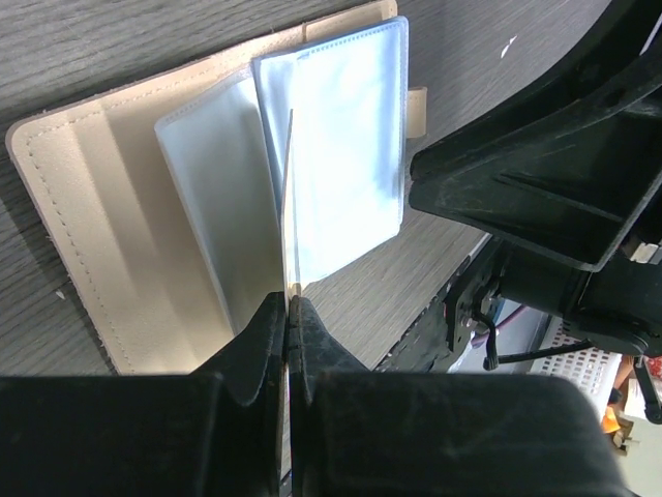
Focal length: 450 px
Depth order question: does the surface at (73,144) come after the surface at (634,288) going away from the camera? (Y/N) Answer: N
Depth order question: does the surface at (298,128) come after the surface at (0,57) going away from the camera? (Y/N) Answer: Y
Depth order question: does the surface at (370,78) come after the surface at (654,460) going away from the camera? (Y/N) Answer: N
